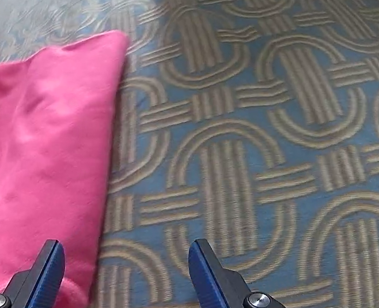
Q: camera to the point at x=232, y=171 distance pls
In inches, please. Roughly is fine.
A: It's about 6 inches away.
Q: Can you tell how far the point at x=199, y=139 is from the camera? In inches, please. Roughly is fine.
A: About 7 inches.
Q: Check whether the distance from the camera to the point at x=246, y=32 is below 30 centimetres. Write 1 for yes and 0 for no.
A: 1
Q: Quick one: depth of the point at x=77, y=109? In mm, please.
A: Close to 166 millimetres.
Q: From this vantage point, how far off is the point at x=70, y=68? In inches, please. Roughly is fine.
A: I'd say 8 inches.
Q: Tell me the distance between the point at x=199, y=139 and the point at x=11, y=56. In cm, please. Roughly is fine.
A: About 27 centimetres.
